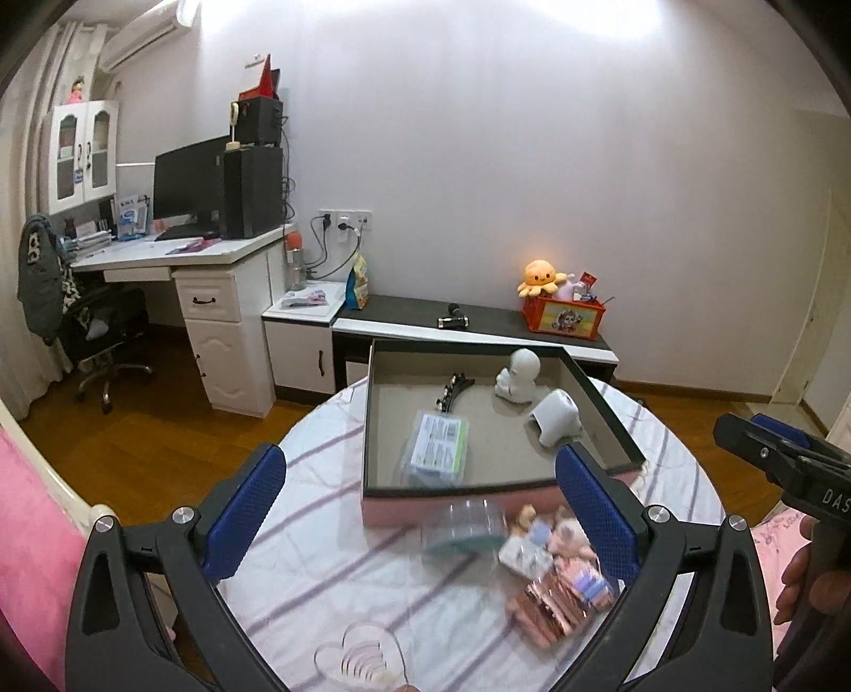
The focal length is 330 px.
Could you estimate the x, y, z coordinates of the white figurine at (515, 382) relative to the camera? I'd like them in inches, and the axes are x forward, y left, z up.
16.2, -5.0, -1.7

